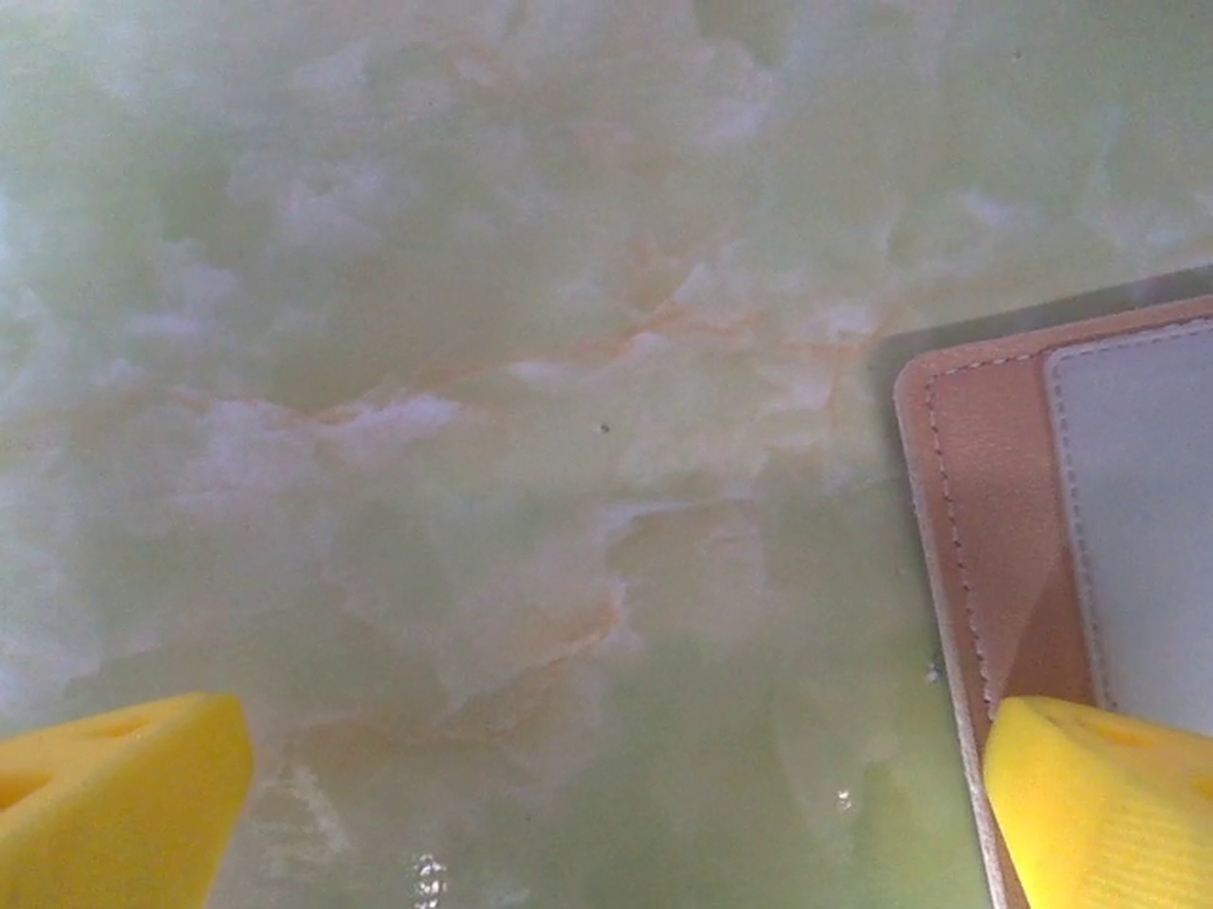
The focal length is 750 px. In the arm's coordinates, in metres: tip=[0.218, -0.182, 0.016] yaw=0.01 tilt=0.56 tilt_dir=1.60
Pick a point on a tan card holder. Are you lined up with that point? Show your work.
Tan card holder: pixel (982, 417)
Going straight down, the gripper lands at: (615, 677)
Gap right in the image ≈ 0.045 m
Gap up in the image ≈ 0.035 m
Image right, in the arm's axes = (cos(yaw), sin(yaw)) = (cos(0.01), sin(0.01)) = (1.000, 0.010)
Image up, in the arm's axes = (-sin(yaw), cos(yaw)) = (-0.010, 1.000)
Move = gap right × image right + gap up × image up = 0.045 × (1.000, 0.010) + 0.035 × (-0.010, 1.000) = (0.045, 0.035) m
Target = tip + move = (0.218, -0.182) + (0.045, 0.035) = (0.263, -0.147) m
Length of the move = √(0.045² + 0.035²) = 0.057 m
Lined up (within 0.02 m)? 0.057 ≥ 0.02, so no
